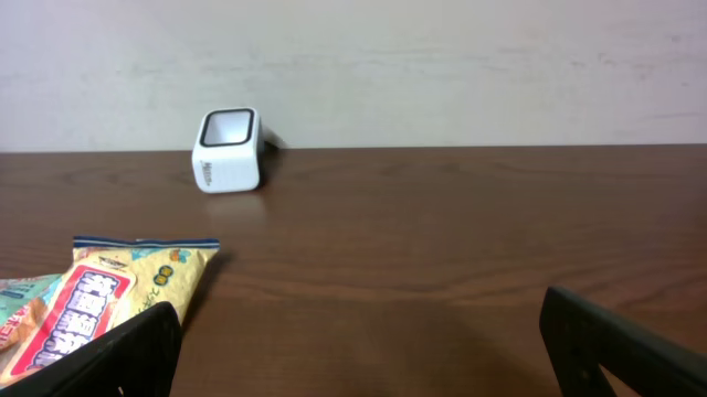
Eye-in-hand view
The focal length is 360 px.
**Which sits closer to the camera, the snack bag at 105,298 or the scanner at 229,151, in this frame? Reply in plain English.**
In the depth comparison of the snack bag at 105,298 and the scanner at 229,151, the closer one is the snack bag.

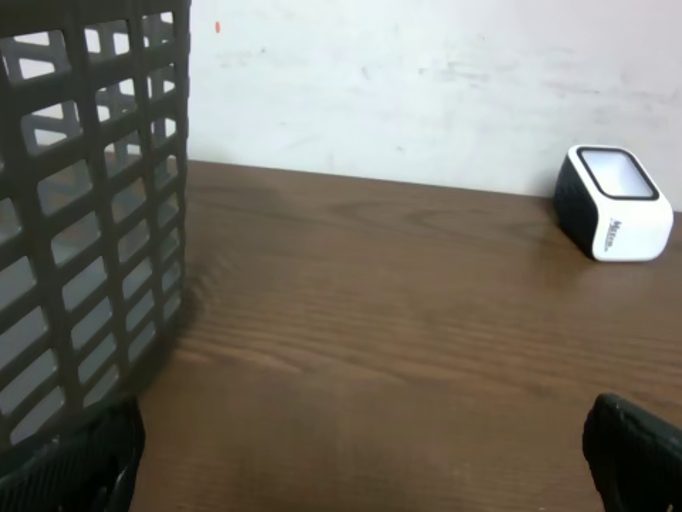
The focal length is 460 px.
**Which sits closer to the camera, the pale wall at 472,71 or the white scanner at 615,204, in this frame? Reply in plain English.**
In the depth comparison of the pale wall at 472,71 and the white scanner at 615,204, the closer one is the white scanner.

